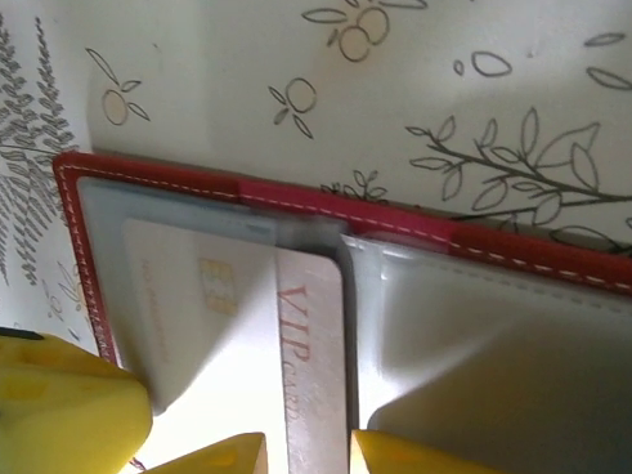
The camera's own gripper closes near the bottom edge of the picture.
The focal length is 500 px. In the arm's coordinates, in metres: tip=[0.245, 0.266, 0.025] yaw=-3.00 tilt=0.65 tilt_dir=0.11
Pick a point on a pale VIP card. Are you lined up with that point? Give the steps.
Pale VIP card: pixel (306, 329)
Where the gripper would land if it went straight down: (336, 427)
Gap right in the image: about -0.006 m
Gap up in the image: about 0.021 m
Image right, in the arm's axes = (cos(yaw), sin(yaw)) = (cos(-3.00), sin(-3.00)) = (-0.990, -0.141)
Image up, in the arm's axes = (-sin(yaw), cos(yaw)) = (0.141, -0.990)
Move = gap right * image right + gap up * image up = -0.006 * (-0.990, -0.141) + 0.021 * (0.141, -0.990) = (0.009, -0.020) m
Target = tip + move = (0.245, 0.266) + (0.009, -0.020) = (0.254, 0.246) m
Distance to move = sqrt(0.009^2 + (-0.020)^2) = 0.022 m
Lined up (within 0.02 m)? 0.022 >= 0.02, so no
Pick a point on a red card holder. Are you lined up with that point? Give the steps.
Red card holder: pixel (557, 254)
Where the gripper would land if it went straight down: (336, 427)
Gap right in the image: about 0.033 m
Gap up in the image: about 0.044 m
Image right, in the arm's axes = (cos(yaw), sin(yaw)) = (cos(-3.00), sin(-3.00)) = (-0.990, -0.141)
Image up, in the arm's axes = (-sin(yaw), cos(yaw)) = (0.141, -0.990)
Move = gap right * image right + gap up * image up = 0.033 * (-0.990, -0.141) + 0.044 * (0.141, -0.990) = (-0.026, -0.048) m
Target = tip + move = (0.245, 0.266) + (-0.026, -0.048) = (0.219, 0.218) m
Distance to move = sqrt((-0.026)^2 + (-0.048)^2) = 0.055 m
Lined up (within 0.02 m)? 0.055 >= 0.02, so no
